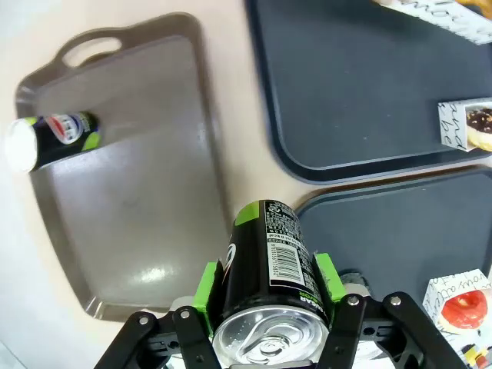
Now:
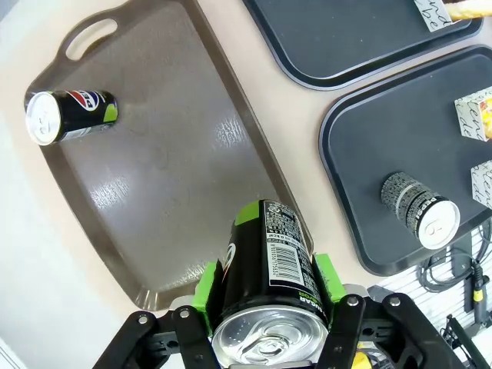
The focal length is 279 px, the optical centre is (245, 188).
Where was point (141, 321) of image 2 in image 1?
on the gripper
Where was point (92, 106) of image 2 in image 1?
[72, 138]
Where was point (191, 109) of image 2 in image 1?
[171, 160]
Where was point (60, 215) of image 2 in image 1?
[31, 209]
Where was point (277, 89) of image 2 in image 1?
[262, 166]
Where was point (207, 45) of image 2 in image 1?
[204, 99]
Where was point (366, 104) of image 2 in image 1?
[346, 203]
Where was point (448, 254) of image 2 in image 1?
hidden
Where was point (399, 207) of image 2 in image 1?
hidden
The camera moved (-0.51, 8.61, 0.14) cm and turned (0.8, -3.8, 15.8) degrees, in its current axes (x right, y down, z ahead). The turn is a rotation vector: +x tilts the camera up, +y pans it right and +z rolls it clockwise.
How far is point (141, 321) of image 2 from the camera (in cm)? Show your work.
Match in image 1: it moves with the camera, so can't triangulate
Estimated depth: about 9.6 cm
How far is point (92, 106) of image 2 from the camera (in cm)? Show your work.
Match in image 1: (72, 138)
Lens distortion: too large to triangulate
Estimated depth: about 25.9 cm
